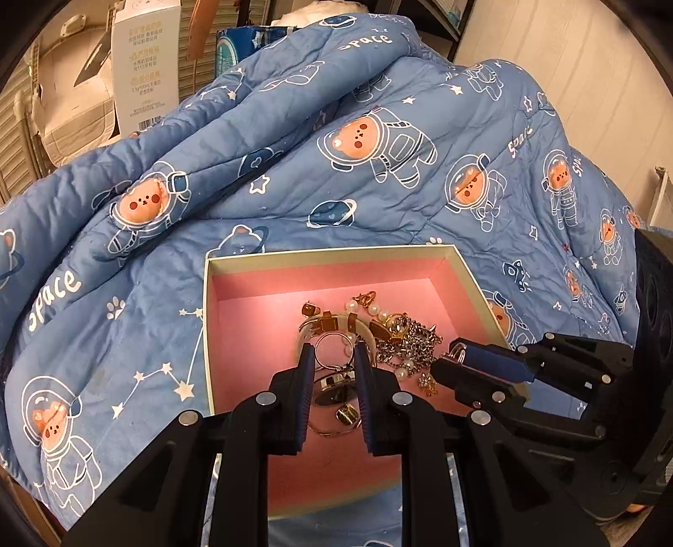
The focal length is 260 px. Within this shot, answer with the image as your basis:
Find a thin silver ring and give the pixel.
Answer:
(332, 345)

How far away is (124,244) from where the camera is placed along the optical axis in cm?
15.0

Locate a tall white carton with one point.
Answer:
(145, 62)

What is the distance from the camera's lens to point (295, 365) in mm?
170

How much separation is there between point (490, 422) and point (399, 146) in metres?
0.229

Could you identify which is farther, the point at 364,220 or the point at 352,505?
the point at 364,220

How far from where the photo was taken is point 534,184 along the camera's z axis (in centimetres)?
28.1

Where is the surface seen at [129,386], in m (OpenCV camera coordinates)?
(-0.139, 0.069, 0.122)

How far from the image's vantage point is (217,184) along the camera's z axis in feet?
0.640

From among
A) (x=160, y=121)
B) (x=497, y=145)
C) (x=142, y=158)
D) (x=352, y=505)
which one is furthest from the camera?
(x=497, y=145)

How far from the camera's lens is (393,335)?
18.7cm

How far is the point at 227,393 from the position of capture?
0.142 meters

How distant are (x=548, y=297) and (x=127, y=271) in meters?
0.501

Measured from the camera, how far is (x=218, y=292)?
0.575 ft

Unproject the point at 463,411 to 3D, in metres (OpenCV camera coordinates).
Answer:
(0.103, 0.103, 0.171)

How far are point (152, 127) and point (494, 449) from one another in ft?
1.063

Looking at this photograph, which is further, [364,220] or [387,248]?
[364,220]

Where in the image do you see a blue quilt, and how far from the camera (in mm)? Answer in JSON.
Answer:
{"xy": [378, 188], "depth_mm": 243}

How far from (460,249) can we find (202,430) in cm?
29.8

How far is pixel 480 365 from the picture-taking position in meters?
0.138
